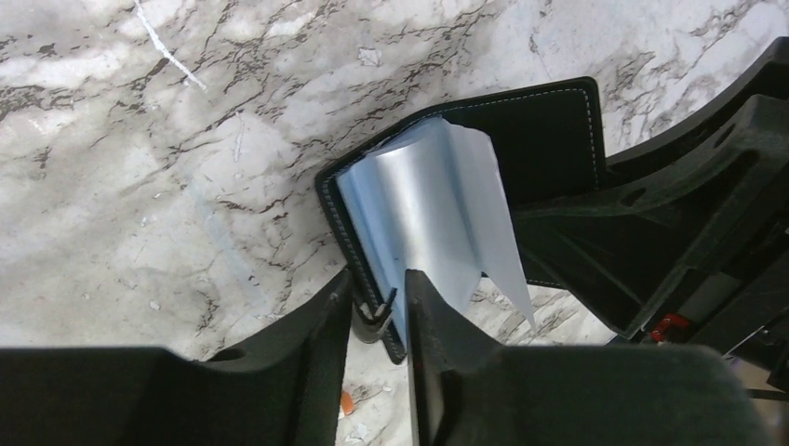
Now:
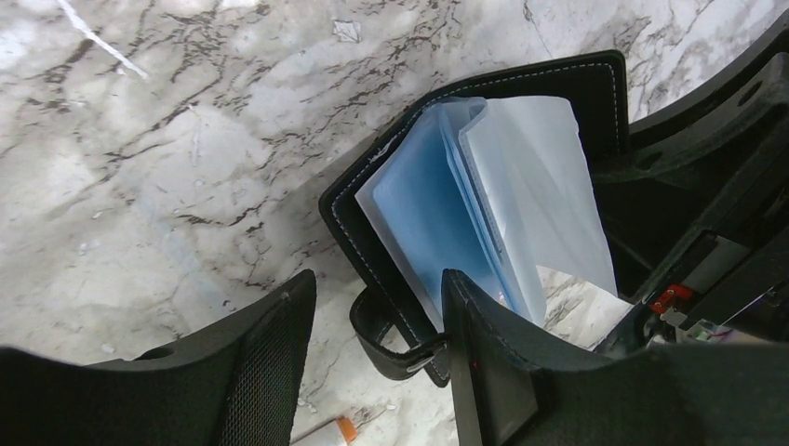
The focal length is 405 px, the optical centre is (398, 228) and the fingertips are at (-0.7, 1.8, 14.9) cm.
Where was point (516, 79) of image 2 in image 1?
[503, 102]
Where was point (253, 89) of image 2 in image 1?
[288, 101]
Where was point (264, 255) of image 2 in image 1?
[286, 240]
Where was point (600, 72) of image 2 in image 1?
[575, 97]
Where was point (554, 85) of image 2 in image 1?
[535, 109]
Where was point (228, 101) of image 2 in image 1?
[267, 110]
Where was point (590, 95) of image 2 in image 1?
[567, 119]
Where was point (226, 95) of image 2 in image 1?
[266, 105]
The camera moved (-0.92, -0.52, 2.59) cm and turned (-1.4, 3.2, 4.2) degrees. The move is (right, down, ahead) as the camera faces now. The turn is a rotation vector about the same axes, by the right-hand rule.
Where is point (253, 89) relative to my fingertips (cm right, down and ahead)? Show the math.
Same point in image 1: (288, 101)
Lens distortion: small
Corrected for the turn = (288, 101) rotated by (1.4, -3.2, -4.2) degrees = (253, 97)
Disparity in y = 97 - 89 = 8 px, too small to triangulate
Depth ≈ 14.1 cm
Right of the camera = (x - centre x) · depth / focal length = (253 - 398) · 14.1 / 405 = -5.0 cm
Down from the camera = (y - centre y) · depth / focal length = (89 - 228) · 14.1 / 405 = -4.8 cm
Offset = (right, down, depth) - fingertips = (-5.0, -4.8, 14.1) - (-0.7, 1.8, 14.9) = (-4.3, -6.6, -0.8) cm
Is that point where the fingertips would close? no
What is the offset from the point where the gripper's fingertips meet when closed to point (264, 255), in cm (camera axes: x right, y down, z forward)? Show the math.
Same point in image 1: (286, 240)
Lens distortion: small
Corrected for the turn = (286, 240) rotated by (1.4, -3.2, -4.2) degrees = (262, 239)
Disparity in y = 239 - 255 = -16 px
Pixels from centre = 239 - 228 = 11 px
Depth = (focal length · move down - pixels from centre · move ahead) / disparity = (405 · (-0.52) - 11 · 2.59) / (-16) = (-210.6 - 28.49) / (-16) = -239.09 / (-16) = 14.9 cm
Right of the camera = (x - centre x) · depth / focal length = (264 - 398) · 14.9 / 405 = -4.9 cm
Down from the camera = (y - centre y) · depth / focal length = (255 - 228) · 14.9 / 405 = 1.0 cm
Offset = (right, down, depth) - fingertips = (-4.9, 1.0, 14.9) - (-0.7, 1.8, 14.9) = (-4.2, -0.8, 0.0) cm
Is that point where the fingertips would close? maybe
